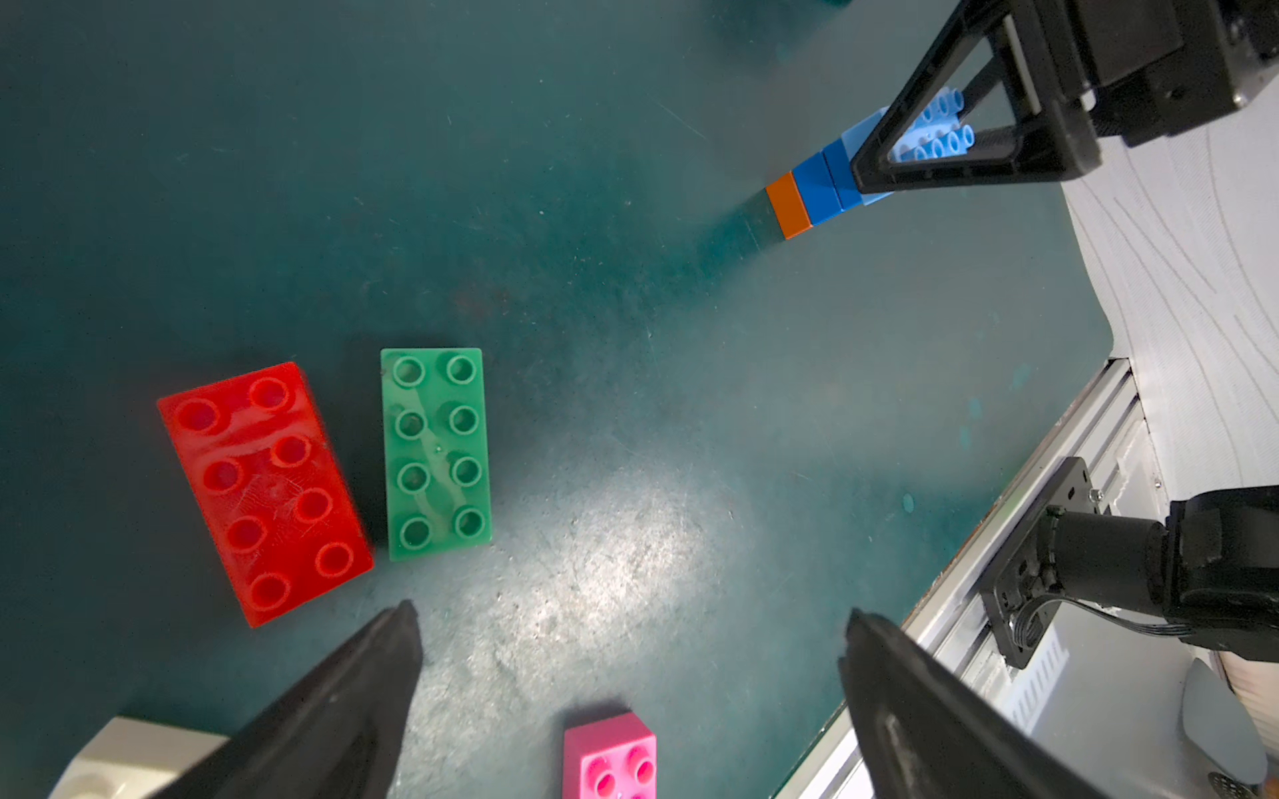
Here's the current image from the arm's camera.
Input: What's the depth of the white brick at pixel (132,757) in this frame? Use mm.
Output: 112mm
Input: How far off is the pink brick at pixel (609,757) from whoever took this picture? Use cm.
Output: 16.1cm
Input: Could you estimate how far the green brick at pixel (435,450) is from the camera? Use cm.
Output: 14.5cm
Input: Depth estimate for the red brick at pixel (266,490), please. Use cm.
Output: 12.5cm
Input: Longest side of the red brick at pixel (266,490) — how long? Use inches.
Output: 2.5in
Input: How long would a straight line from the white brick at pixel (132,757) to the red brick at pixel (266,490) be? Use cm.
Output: 6.5cm
